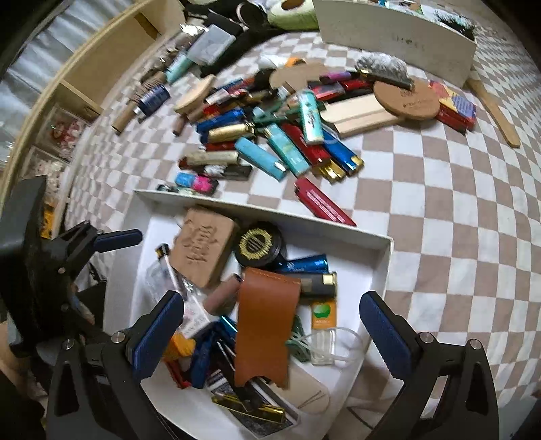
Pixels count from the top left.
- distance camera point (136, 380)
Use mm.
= 47
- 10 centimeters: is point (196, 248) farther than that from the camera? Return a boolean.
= true
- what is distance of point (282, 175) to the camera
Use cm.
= 23
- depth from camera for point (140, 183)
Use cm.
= 31
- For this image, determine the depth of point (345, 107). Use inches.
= 9
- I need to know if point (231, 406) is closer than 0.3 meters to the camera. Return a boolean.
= true
